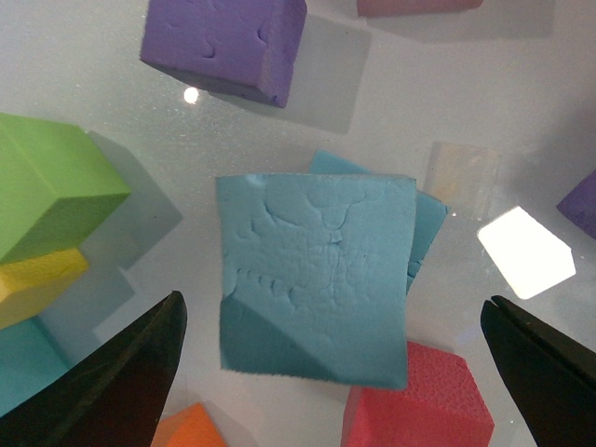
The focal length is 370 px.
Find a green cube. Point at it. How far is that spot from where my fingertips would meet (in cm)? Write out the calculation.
Where the fingertips would meet: pixel (330, 307), depth ≈ 10.2 cm
Green cube: pixel (60, 186), depth ≈ 19.3 cm
Forward = object depth - fingertip depth = 19.3 - 10.2 = 9.1 cm
Right of the fingertips ≈ -13.2 cm
Down from the fingertips ≈ -4.3 cm
Total distance = sqrt(forward^2 + right^2 + down^2) = sqrt(9.1^2 + (-13.2)^2 + (-4.3)^2) = 16.6 cm
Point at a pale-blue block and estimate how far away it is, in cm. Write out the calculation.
Location: (318, 246)
Opposite edges: (310, 377), (317, 175)
Apparent size = sqrt((317 - 310)^2 + (377 - 175)^2) = 202 px
Actual size ≈ 5.9 cm
Depth = focal length * actual size / apparent size = 370 * 5.9 / 202 = 10.8 cm
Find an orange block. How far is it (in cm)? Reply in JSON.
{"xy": [191, 427], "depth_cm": 23.7}
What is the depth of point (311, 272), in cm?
10.8
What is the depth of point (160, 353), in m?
0.085
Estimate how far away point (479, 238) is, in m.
0.209
